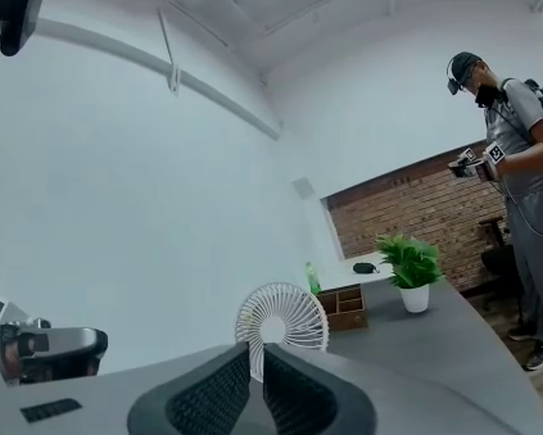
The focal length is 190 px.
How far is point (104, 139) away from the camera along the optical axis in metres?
0.454

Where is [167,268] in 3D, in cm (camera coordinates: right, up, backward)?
(-30.0, -14.4, -50.3)

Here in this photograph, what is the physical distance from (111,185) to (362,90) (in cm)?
256.9

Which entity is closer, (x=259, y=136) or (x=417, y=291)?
(x=417, y=291)

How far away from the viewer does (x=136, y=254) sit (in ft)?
1.428

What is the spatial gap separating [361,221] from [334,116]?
1.247 meters

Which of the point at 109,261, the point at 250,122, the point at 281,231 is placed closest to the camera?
the point at 109,261

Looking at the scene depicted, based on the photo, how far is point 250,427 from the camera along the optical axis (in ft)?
0.921

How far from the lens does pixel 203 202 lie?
762 millimetres

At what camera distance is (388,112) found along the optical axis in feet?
6.363

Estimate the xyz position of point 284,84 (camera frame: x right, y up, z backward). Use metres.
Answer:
(0.199, 1.777, -2.433)

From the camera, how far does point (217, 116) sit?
45.98 inches

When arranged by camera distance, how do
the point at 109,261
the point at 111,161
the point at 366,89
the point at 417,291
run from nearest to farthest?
the point at 109,261
the point at 111,161
the point at 417,291
the point at 366,89

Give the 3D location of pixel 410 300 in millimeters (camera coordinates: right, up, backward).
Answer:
(510, -281, -601)

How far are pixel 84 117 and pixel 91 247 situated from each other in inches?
15.65

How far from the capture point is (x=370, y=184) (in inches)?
83.90

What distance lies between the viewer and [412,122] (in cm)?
184.0

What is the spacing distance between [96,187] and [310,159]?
87.55 inches

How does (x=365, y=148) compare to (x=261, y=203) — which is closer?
(x=261, y=203)

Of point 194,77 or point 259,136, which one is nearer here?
point 194,77

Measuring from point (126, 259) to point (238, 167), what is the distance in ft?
2.795

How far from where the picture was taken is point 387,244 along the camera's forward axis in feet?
2.146

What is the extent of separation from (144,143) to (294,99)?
2.301m
